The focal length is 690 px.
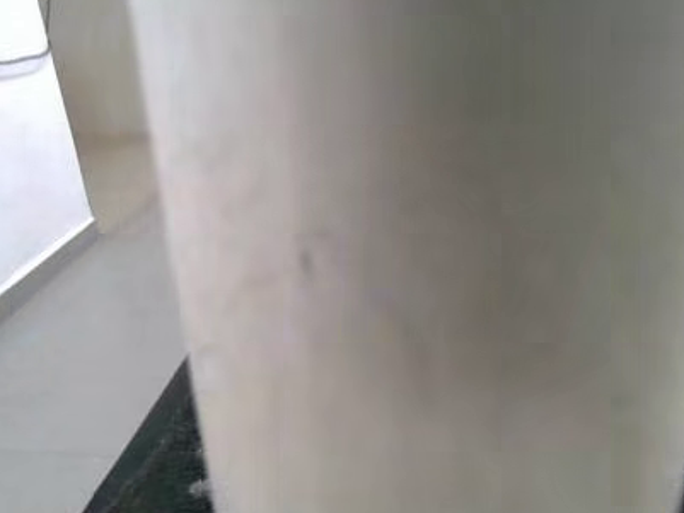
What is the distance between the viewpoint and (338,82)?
5.3 cm

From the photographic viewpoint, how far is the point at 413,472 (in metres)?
0.05

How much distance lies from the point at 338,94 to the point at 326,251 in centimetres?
1.2

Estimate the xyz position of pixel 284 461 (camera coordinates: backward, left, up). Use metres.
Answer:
(-0.053, 0.004, -0.016)

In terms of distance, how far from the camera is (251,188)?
0.185 ft

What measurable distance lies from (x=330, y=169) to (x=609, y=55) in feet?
0.07

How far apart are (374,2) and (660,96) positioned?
23 mm

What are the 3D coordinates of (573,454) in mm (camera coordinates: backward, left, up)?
(-52, -18, -16)

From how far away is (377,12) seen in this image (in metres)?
0.05

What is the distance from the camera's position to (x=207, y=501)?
0.204 ft

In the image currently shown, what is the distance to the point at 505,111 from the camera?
0.167 ft

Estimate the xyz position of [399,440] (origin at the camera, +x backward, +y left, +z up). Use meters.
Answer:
(-0.052, -0.005, -0.014)

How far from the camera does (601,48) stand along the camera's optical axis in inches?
1.97

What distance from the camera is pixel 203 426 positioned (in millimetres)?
59

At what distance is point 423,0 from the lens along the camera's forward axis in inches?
1.99
